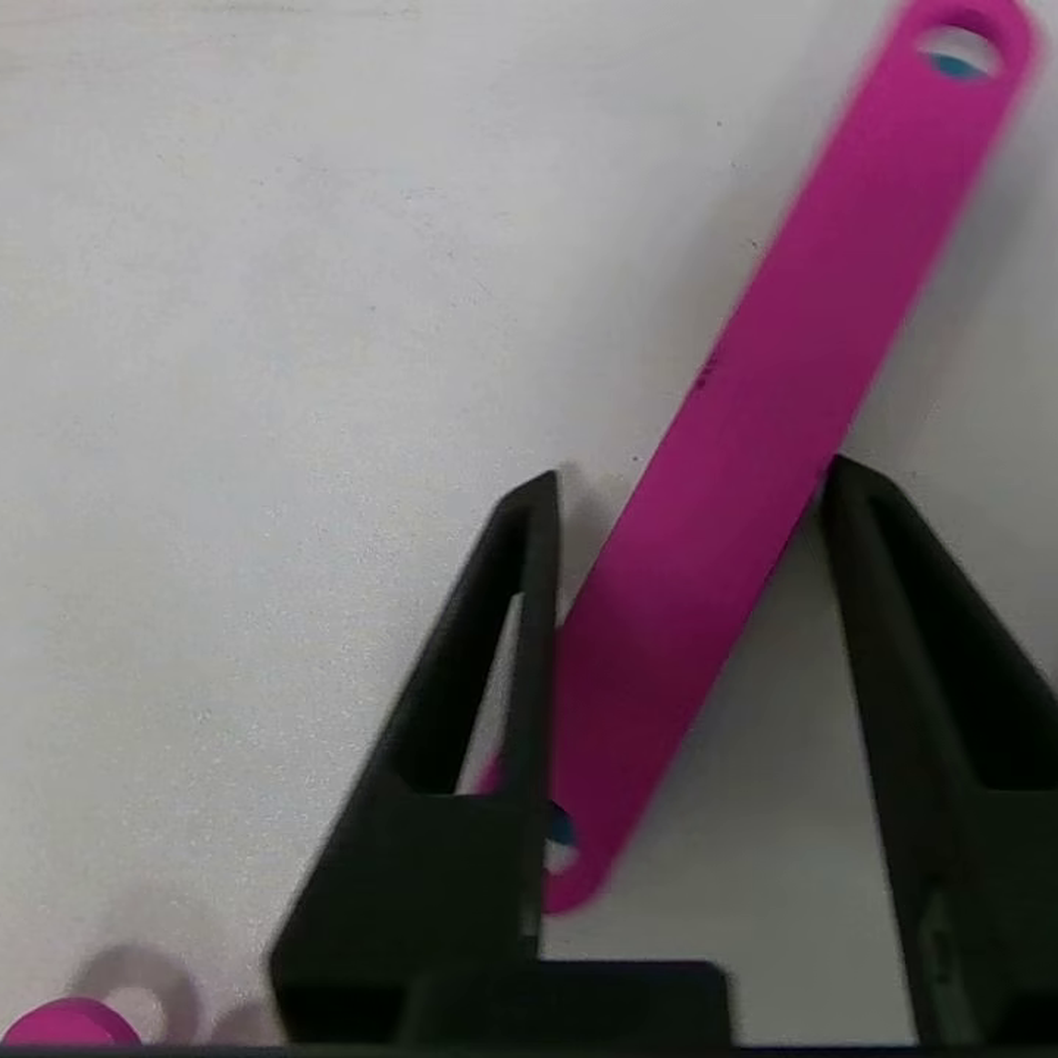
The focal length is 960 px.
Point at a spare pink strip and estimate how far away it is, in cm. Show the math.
Pixel: (758, 441)
Edge pixels: (683, 401), (821, 476)
Apparent size = √((821 - 683)² + (476 - 401)²) = 157 px
Actual size ≈ 1.9 cm
Depth = focal length × actual size / apparent size = 960 × 1.9 / 157 = 11.6 cm
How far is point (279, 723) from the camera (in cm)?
13.0
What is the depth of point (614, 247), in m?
0.133
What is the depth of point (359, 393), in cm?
13.4
